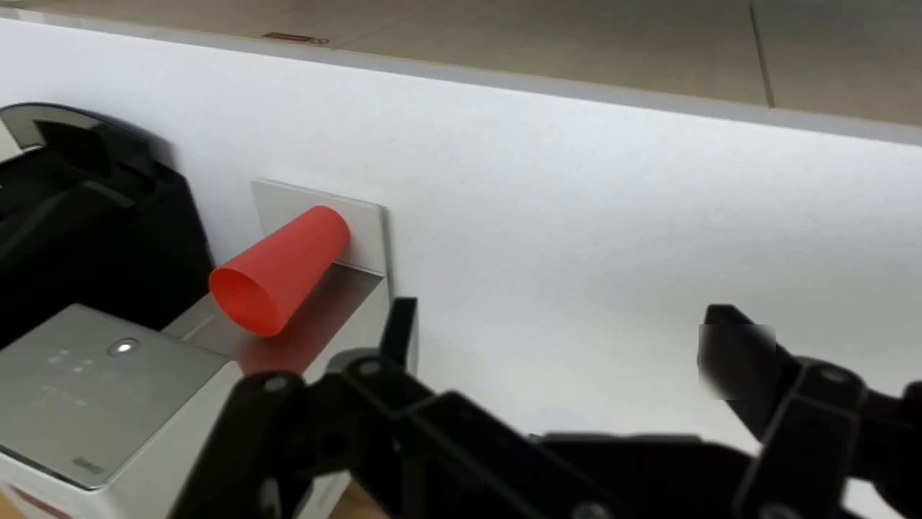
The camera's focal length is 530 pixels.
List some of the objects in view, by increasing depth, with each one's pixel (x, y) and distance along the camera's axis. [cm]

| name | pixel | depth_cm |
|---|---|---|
| white coffee machine | [104, 416] | 37.8 |
| red plastic cup | [261, 288] | 53.8 |

